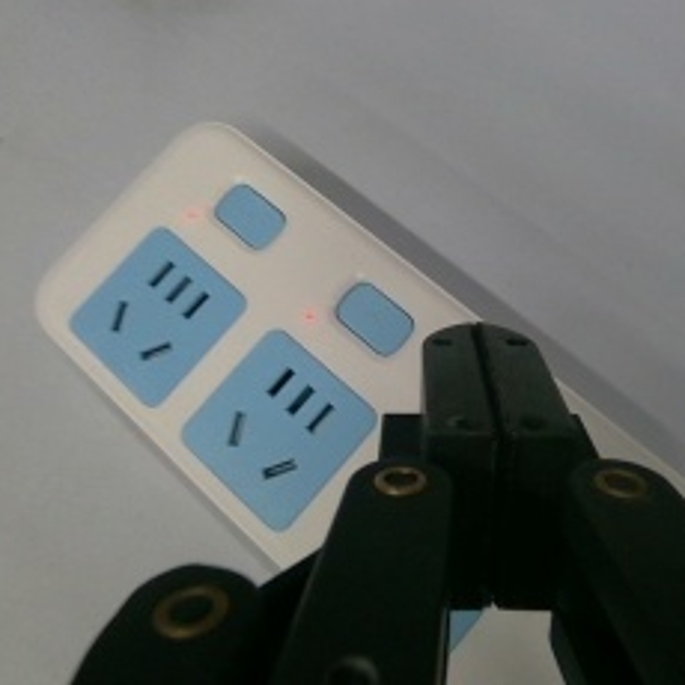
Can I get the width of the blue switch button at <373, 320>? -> Roughly 1.1 cm.
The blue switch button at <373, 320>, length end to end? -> Best guess, 1.8 cm.
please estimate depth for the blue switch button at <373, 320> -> 14.9 cm from the camera.
